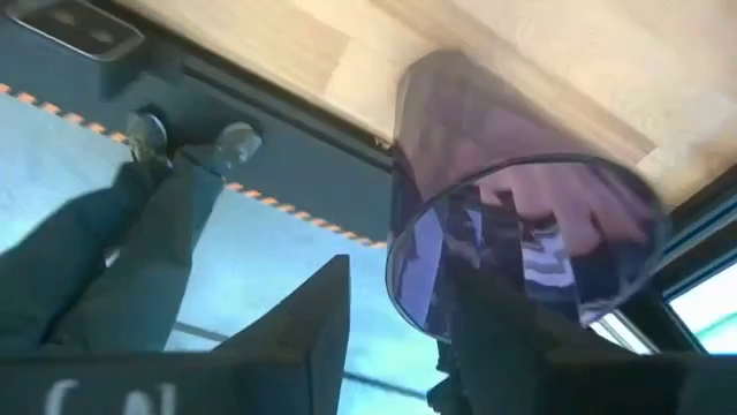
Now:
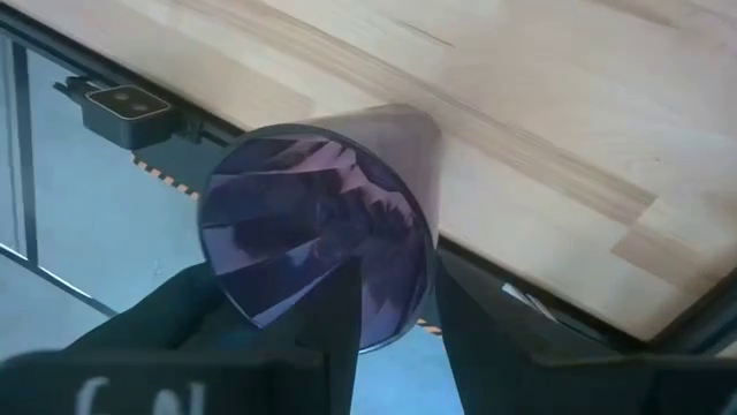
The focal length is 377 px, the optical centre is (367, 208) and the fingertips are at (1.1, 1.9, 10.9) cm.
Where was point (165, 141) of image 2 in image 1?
[133, 81]
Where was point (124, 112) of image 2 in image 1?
[88, 46]
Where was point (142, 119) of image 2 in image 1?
[117, 58]
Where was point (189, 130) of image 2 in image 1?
[165, 67]
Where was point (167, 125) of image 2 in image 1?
[136, 60]
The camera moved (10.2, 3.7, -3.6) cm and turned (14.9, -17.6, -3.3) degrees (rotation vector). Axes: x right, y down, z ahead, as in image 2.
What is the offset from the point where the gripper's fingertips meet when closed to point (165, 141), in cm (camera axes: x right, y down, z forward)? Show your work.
In image 1: (133, 81)
Lens distortion: small
Corrected for the turn = (133, 81) rotated by (-14.9, 17.6, 3.3) degrees = (283, 185)
Disparity in x = 283 − 165 = 118 px
Pixels from centre = 283 − 367 = -84 px
Depth = (focal length × move right − pixels from centre × move ahead) ÷ disparity = (377 × 10.2 − (-84) × (-3.6)) ÷ 118 = (3845.4 − 302.4) ÷ 118 = 3543 ÷ 118 = 30.0 cm
Right of the camera ≈ -16.2 cm
Down from the camera ≈ -5.4 cm
Offset = (right, down, depth) − fingertips = (-16.2, -5.4, 30.0) − (1.1, 1.9, 10.9) = (-17.3, -7.3, 19.1) cm
Would closing now pinch that exact spot? no
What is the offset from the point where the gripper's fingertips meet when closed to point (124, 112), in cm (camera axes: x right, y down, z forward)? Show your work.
In image 1: (88, 46)
Lens distortion: small
Corrected for the turn = (88, 46) rotated by (-14.9, 17.6, 3.3) degrees = (255, 158)
Disparity in x = 255 − 124 = 131 px
Pixels from centre = 255 − 367 = -112 px
Depth = (focal length × move right − pixels from centre × move ahead) ÷ disparity = (377 × 10.2 − (-112) × (-3.6)) ÷ 131 = (3845.4 − 403.2) ÷ 131 = 3442.2 ÷ 131 = 26.3 cm
Right of the camera ≈ -17.2 cm
Down from the camera ≈ -6.8 cm
Offset = (right, down, depth) − fingertips = (-17.2, -6.8, 26.3) − (1.1, 1.9, 10.9) = (-18.3, -8.7, 15.4) cm
Would closing now pinch that exact spot? no
